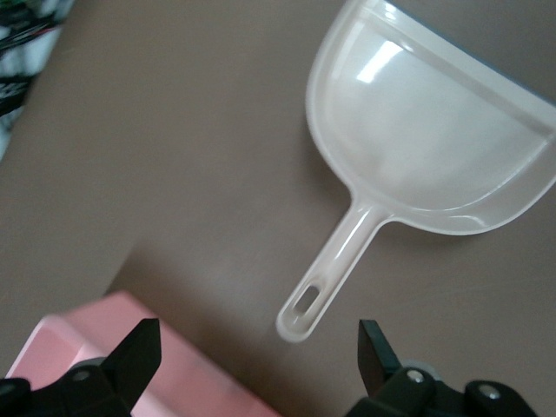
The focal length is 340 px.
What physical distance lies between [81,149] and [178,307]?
8.21 inches

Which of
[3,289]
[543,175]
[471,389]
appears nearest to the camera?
[471,389]

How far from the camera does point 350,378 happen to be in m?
0.351

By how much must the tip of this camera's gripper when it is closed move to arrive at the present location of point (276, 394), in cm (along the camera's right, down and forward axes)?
(0.6, 13.8, 20.2)

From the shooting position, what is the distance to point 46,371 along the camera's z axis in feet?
1.195

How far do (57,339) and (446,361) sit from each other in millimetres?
391

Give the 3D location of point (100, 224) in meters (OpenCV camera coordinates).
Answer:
(-0.205, 0.014, 0.380)

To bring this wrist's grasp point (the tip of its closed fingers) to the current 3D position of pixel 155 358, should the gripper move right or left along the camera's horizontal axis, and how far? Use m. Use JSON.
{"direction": "left", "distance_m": 0.045}

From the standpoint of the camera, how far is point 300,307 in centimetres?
34.7

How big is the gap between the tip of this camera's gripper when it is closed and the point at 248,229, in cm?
19.6

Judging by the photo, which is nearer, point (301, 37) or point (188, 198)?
point (301, 37)

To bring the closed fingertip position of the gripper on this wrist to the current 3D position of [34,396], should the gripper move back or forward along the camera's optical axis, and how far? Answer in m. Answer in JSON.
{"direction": "back", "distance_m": 0.062}

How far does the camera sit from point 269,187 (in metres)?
0.347

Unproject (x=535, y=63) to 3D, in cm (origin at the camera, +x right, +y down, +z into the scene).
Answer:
(22.9, -13.3, 30.0)

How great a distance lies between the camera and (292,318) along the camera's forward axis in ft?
1.110

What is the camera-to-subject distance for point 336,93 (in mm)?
326

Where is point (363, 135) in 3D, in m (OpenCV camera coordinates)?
(0.080, -0.074, 0.324)

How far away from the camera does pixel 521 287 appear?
1.046 ft

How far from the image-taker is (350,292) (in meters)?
0.344

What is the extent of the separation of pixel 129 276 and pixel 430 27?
40.2 cm

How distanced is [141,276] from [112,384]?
0.285 m

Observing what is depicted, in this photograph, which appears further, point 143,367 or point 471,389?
point 143,367

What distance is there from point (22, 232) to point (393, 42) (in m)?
0.460

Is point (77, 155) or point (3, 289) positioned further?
point (3, 289)

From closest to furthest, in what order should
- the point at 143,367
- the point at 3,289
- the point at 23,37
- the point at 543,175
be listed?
the point at 143,367
the point at 543,175
the point at 23,37
the point at 3,289

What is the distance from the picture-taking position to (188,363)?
0.358m

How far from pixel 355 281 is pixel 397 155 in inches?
5.16
